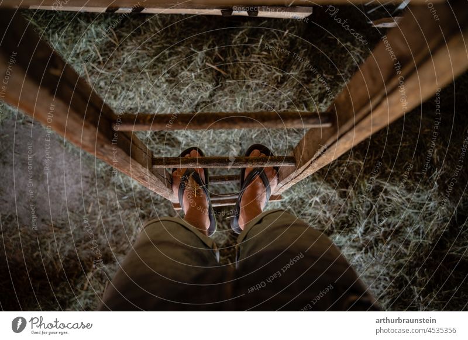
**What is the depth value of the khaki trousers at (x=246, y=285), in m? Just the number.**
0.617

